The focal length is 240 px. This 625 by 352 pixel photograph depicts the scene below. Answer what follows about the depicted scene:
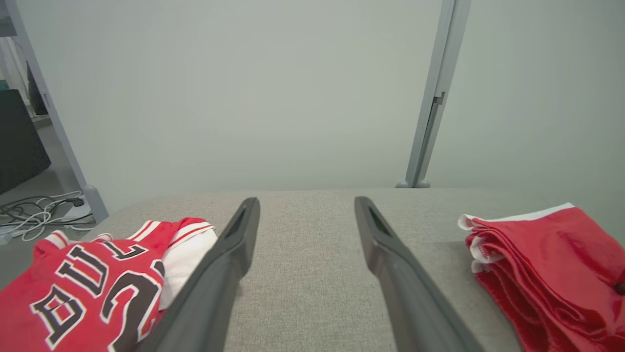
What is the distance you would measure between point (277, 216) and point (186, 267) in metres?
0.141

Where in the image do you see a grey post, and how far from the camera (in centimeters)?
[434,97], 64.0 centimeters

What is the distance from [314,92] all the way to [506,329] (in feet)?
1.894

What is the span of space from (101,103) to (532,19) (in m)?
1.106

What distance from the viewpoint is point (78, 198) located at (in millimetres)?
1032

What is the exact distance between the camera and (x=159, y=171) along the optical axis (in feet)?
2.263

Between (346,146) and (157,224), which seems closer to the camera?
(157,224)

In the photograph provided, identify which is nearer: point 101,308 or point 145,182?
point 101,308

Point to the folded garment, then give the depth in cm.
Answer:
[537, 264], 20.1 cm

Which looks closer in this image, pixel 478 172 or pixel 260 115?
pixel 260 115

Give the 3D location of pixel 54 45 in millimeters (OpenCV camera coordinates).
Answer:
(-609, -339, 519)

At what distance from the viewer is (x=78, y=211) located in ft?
3.323

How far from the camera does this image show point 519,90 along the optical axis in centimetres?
63.2

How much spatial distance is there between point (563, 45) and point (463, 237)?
0.691m

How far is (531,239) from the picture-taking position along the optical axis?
226mm

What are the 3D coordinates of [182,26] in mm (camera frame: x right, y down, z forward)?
(-296, -370, 529)

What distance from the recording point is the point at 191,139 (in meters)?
0.652

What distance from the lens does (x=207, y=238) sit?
0.290 metres

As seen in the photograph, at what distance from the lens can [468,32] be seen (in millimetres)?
566
